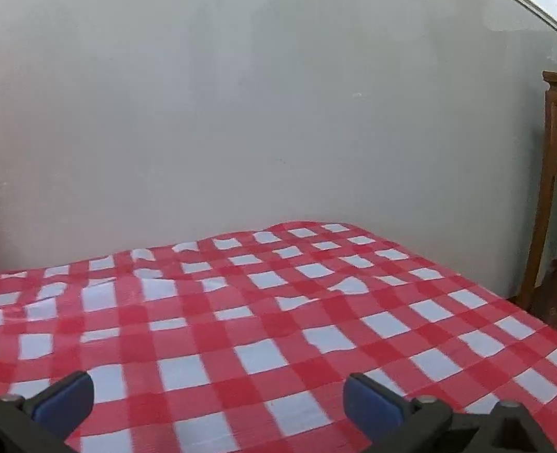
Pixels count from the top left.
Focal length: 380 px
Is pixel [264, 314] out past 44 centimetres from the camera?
No.

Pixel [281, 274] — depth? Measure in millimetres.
409 millimetres from the camera.

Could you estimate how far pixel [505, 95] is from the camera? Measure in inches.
The depth is 29.9 inches.

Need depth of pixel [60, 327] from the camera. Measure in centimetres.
28.3 centimetres.

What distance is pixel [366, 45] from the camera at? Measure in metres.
Close to 0.581 metres.

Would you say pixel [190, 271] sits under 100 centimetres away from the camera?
Yes.

